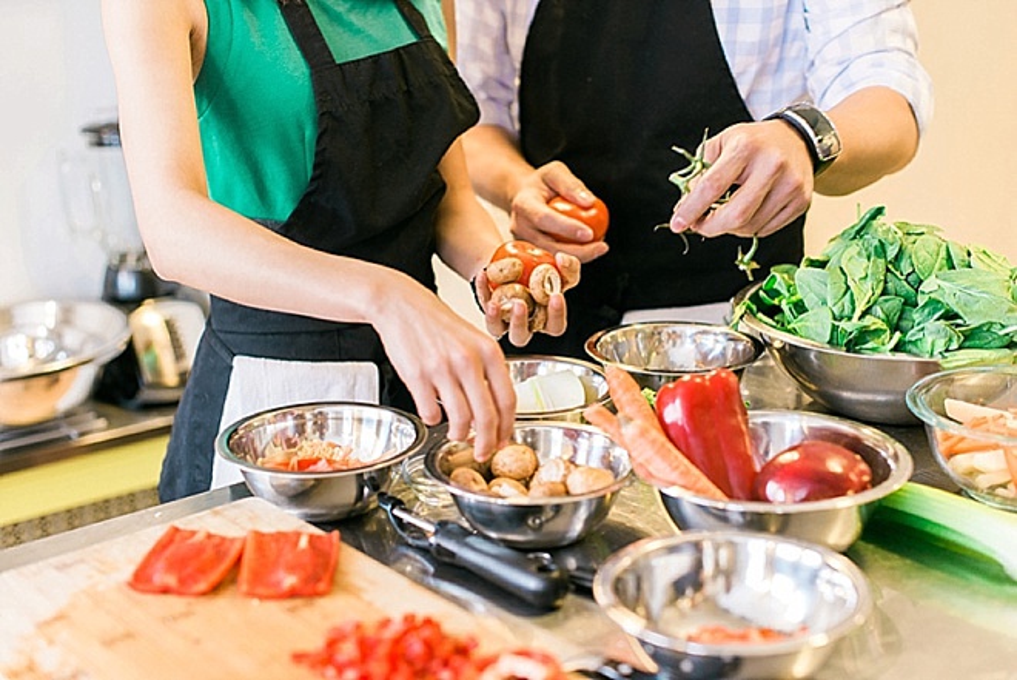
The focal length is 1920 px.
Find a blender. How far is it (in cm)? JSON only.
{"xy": [128, 278], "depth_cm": 276.7}
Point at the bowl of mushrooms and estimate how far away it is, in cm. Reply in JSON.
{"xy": [535, 483], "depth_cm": 148.8}
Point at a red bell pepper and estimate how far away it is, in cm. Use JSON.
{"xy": [711, 427], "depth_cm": 148.5}
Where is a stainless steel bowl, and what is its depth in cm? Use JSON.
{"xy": [802, 515], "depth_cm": 139.0}
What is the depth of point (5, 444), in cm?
248.9
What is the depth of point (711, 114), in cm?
217.1
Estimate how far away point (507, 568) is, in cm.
138.6
